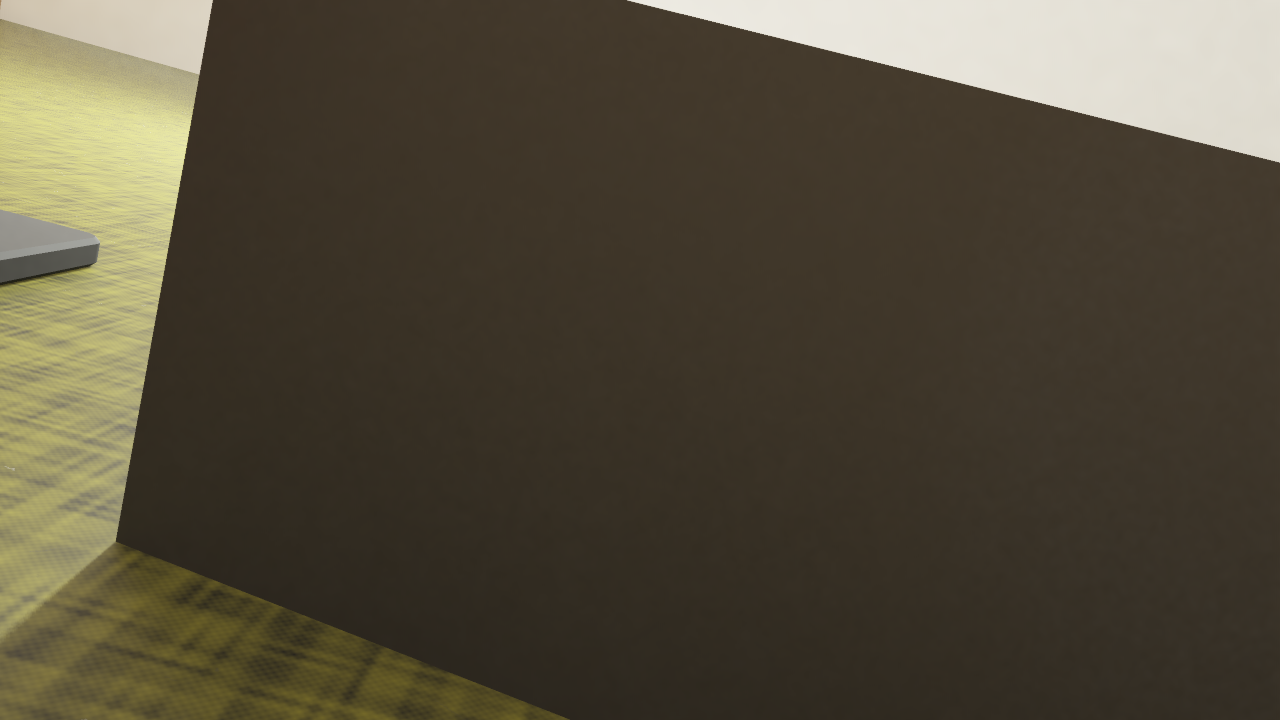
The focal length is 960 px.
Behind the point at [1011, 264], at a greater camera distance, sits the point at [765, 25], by 130.6 inches.
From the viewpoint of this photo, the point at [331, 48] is 6.4 inches away.
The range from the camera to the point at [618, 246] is 6.2 inches.
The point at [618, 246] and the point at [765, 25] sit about 139.4 inches from each other.
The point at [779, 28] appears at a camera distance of 136.3 inches.
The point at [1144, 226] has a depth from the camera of 5.5 inches.
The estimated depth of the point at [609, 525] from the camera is 6.4 inches.
